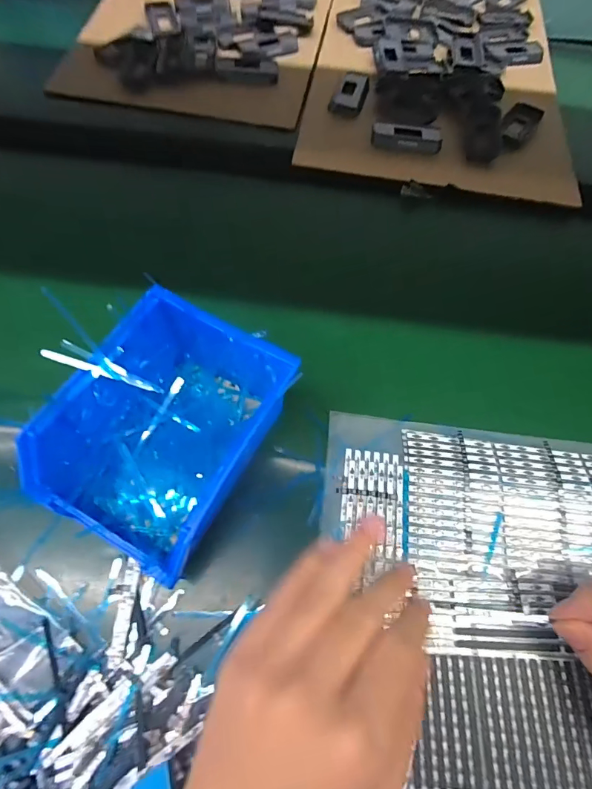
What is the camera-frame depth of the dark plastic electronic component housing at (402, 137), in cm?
45.1
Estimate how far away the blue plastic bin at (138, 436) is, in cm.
25.7
